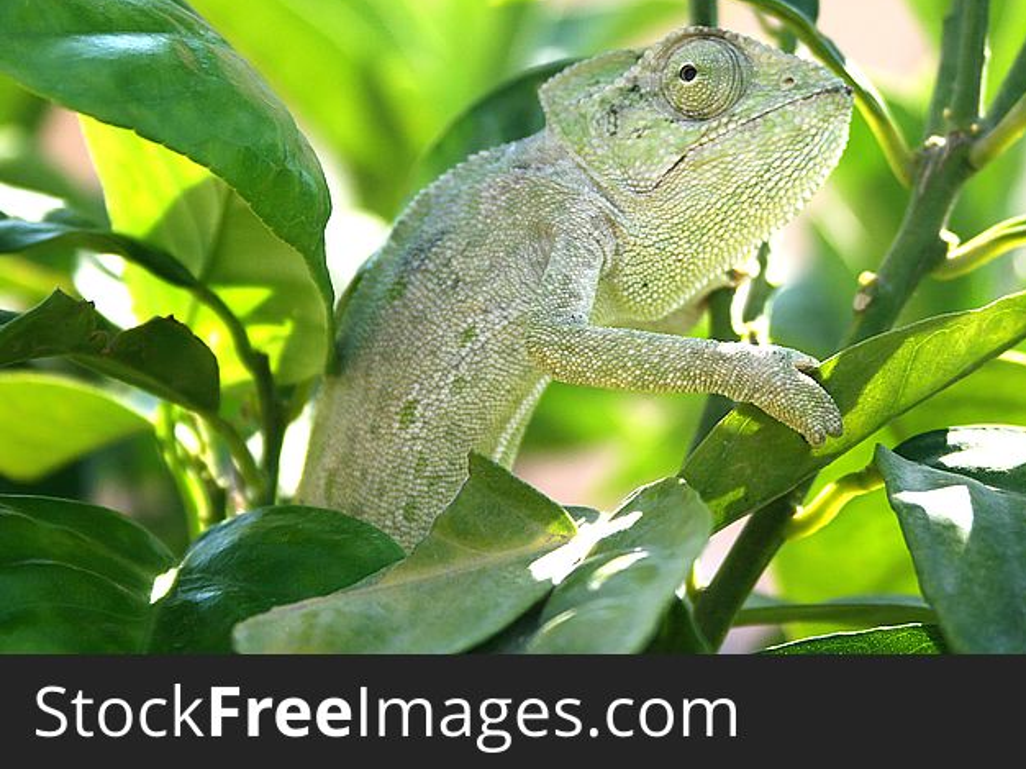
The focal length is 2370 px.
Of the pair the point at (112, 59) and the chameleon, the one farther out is the chameleon.
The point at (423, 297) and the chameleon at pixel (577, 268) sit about 0.020 m from each other.
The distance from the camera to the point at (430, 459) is 0.300 m.
